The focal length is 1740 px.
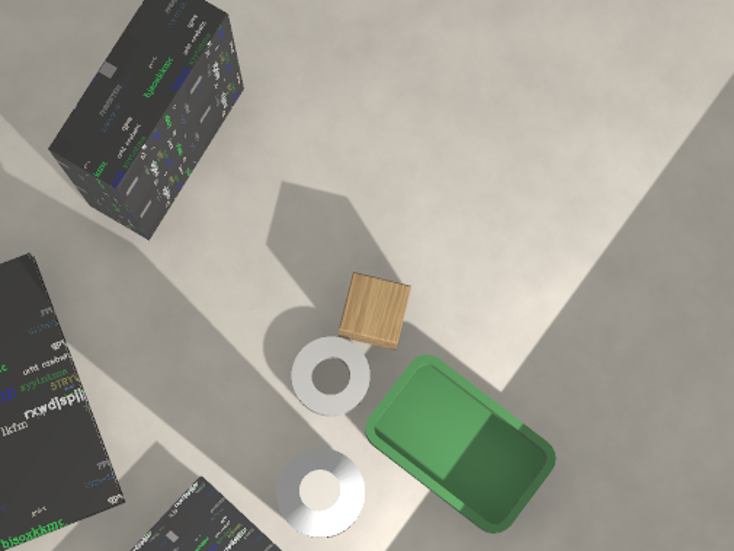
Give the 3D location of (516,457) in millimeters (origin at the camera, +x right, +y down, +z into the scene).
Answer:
(124, 151, 1441)

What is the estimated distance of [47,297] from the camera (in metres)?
1.456

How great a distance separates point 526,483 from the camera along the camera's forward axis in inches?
56.60

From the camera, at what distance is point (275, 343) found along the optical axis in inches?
57.31

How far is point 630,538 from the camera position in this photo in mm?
1435

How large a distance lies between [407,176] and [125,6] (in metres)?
0.283

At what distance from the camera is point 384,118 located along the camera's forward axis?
4.878 feet

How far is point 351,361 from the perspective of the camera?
143.5 cm

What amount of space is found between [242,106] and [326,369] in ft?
0.775

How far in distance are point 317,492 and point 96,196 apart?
30.0 cm

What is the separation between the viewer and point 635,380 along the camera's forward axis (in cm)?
145.5

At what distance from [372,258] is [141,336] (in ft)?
0.666

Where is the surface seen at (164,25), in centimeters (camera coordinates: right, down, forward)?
(-14.7, -18.3, 127.7)

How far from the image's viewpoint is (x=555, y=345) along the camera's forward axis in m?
1.459
